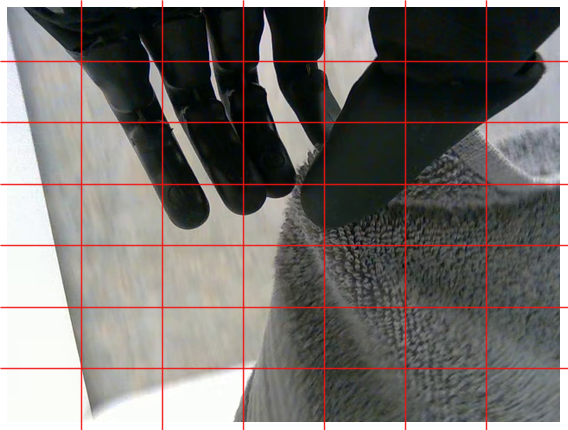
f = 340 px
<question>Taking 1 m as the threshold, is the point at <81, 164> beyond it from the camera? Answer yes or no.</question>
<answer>No</answer>
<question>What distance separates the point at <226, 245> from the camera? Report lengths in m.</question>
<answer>It's 0.680 m away.</answer>
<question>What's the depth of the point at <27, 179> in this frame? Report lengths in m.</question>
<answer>About 0.581 m from the camera.</answer>
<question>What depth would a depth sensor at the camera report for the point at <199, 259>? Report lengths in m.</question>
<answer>It's about 0.673 m away.</answer>
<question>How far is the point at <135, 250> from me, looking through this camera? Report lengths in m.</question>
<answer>The camera is 0.656 m from the point at <135, 250>.</answer>
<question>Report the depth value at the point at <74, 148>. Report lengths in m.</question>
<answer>The point at <74, 148> sits about 0.638 m away.</answer>
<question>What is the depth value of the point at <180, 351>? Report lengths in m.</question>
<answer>0.667 m or so.</answer>
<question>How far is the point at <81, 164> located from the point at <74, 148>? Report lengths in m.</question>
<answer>About 0.033 m.</answer>
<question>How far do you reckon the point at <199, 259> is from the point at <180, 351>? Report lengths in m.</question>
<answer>Estimated: 0.185 m.</answer>
